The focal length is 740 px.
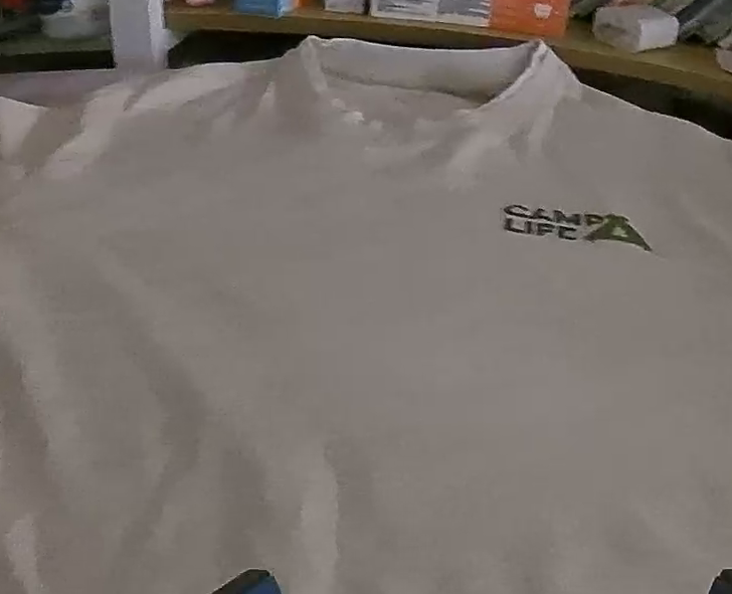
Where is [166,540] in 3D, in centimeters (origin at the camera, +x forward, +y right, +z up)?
(23.7, -6.9, -7.9)

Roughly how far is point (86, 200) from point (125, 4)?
225 millimetres

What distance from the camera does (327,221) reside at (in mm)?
388

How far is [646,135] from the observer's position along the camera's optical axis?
47.4cm

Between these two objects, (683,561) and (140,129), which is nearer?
(683,561)

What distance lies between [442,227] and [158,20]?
33.6 cm

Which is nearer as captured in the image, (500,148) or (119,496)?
(119,496)

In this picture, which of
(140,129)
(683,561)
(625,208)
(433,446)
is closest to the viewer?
(683,561)

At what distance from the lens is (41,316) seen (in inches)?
13.00

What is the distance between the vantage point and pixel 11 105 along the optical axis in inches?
19.37

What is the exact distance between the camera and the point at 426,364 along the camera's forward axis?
0.994ft

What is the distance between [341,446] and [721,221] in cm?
26.8

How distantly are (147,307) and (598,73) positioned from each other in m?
0.38

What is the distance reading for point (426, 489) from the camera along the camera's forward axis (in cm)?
25.3

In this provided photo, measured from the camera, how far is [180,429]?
27.6cm

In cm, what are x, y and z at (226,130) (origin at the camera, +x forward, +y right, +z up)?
(47.5, -9.2, 10.9)

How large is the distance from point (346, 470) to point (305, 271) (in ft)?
0.39

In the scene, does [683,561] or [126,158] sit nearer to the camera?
[683,561]

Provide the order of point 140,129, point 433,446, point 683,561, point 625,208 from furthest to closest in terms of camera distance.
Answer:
point 140,129
point 625,208
point 433,446
point 683,561

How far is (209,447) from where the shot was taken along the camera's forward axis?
0.881 feet

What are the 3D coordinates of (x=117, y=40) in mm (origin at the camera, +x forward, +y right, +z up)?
(569, -207, 212)

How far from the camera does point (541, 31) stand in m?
0.53

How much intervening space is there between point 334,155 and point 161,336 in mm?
173
